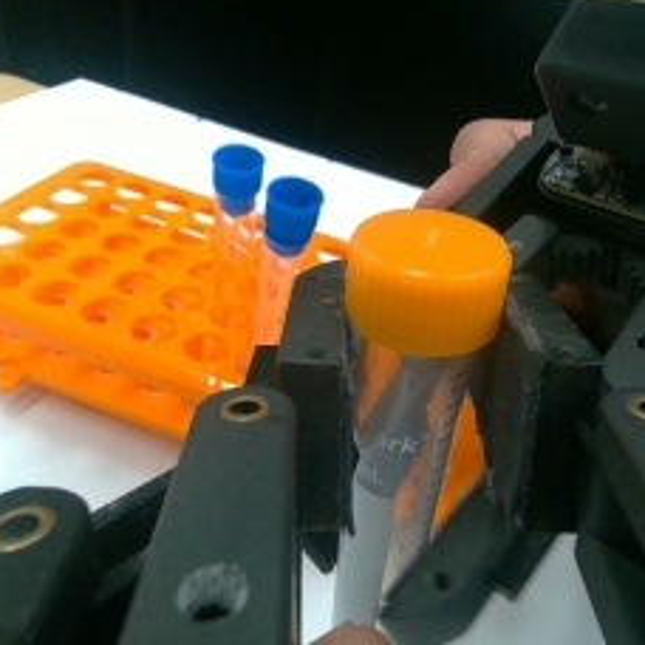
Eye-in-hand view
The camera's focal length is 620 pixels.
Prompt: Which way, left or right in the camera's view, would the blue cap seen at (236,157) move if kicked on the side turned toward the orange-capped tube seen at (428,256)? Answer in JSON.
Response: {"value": "left"}

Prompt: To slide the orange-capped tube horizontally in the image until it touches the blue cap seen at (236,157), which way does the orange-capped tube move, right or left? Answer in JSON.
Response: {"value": "left"}

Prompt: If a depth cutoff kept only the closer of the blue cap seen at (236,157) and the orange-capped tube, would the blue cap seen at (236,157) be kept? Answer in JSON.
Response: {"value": "no"}

